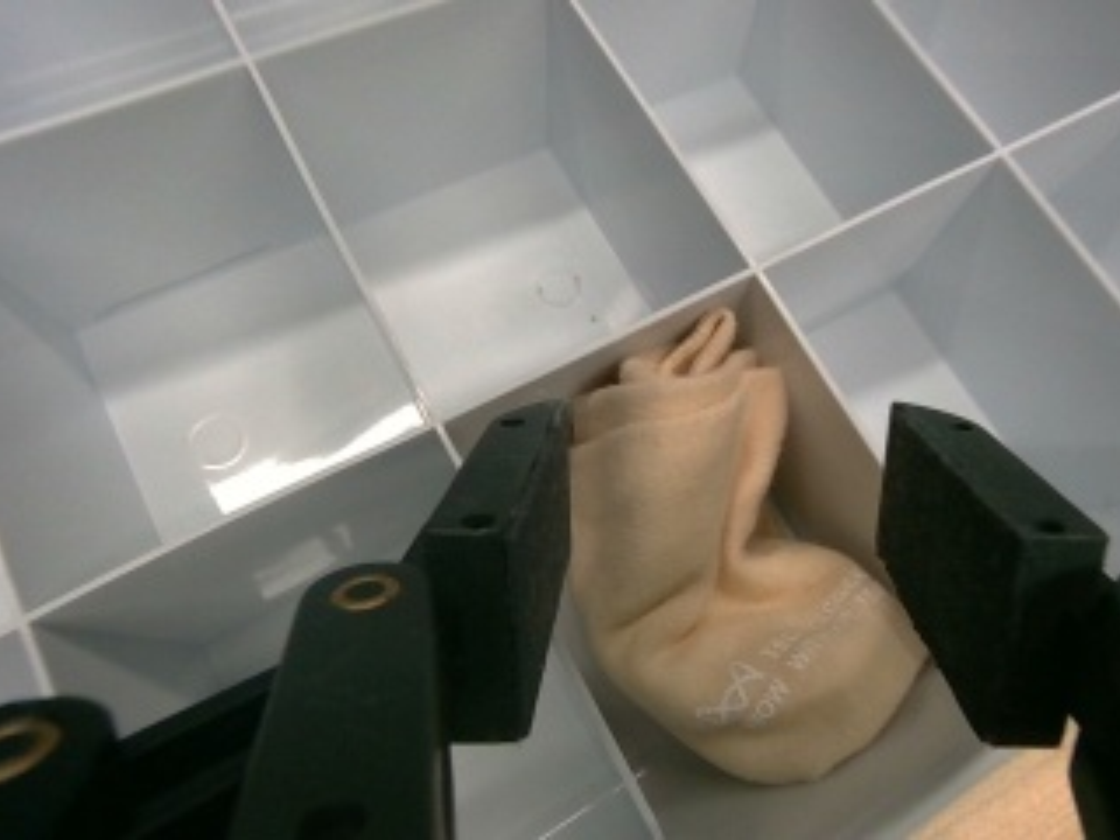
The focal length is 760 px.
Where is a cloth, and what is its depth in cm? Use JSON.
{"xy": [754, 638], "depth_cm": 12.6}
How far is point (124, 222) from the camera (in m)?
0.15
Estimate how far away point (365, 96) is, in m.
0.16
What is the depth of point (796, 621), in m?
0.13
